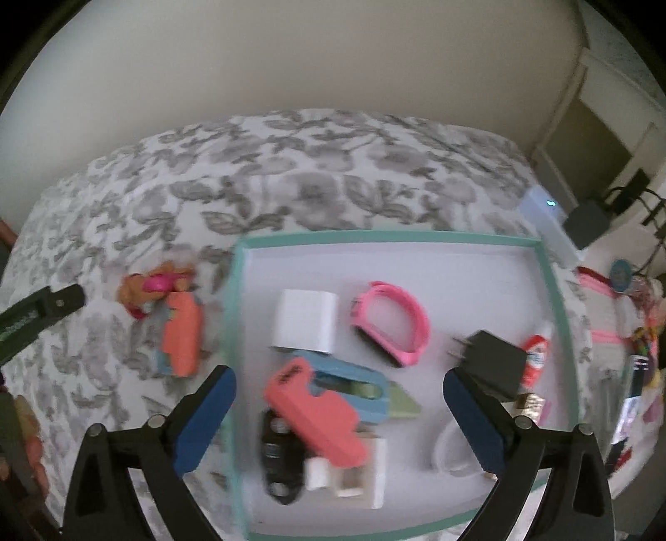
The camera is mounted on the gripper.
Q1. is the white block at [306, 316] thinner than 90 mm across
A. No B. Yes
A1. B. Yes

